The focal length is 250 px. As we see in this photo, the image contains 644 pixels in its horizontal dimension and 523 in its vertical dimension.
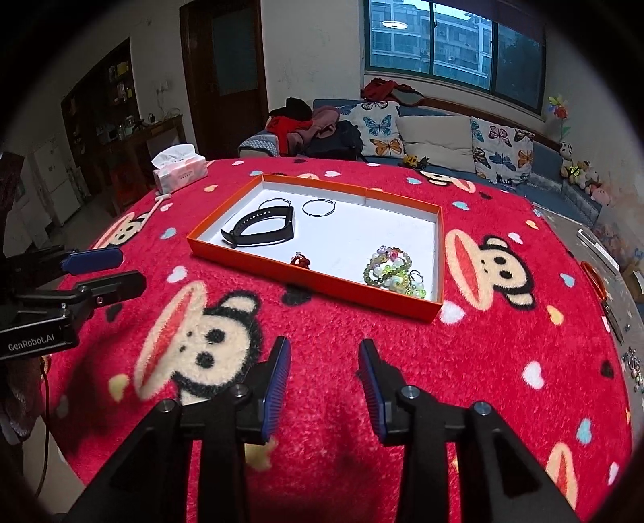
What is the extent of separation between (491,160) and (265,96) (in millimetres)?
1880

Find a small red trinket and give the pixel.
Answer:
(300, 260)

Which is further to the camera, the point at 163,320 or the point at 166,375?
the point at 163,320

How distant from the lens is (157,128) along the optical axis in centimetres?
161.2

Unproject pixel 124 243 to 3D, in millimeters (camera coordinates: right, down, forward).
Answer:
(-356, -60, 336)

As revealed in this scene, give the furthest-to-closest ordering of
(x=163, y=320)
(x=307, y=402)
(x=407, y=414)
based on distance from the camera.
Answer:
1. (x=163, y=320)
2. (x=307, y=402)
3. (x=407, y=414)

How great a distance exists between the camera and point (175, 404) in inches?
2.63

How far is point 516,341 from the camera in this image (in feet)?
0.626

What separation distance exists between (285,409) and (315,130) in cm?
159.3

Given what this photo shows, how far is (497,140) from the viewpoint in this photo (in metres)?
1.271

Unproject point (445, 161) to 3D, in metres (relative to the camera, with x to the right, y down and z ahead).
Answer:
(0.850, -0.802, 1.427)

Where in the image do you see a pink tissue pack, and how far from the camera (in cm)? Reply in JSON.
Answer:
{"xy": [179, 168], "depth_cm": 43.6}

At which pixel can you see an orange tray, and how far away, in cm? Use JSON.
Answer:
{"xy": [309, 278], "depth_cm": 23.6}

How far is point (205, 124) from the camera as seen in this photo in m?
1.984

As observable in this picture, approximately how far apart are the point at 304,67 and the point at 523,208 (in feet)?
6.448

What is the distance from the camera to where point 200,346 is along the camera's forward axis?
8.02 inches

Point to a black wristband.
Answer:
[260,229]

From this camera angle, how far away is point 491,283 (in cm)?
25.3

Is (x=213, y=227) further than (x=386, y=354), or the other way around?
(x=213, y=227)

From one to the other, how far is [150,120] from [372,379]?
288.9 centimetres

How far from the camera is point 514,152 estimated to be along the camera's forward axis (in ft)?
4.158
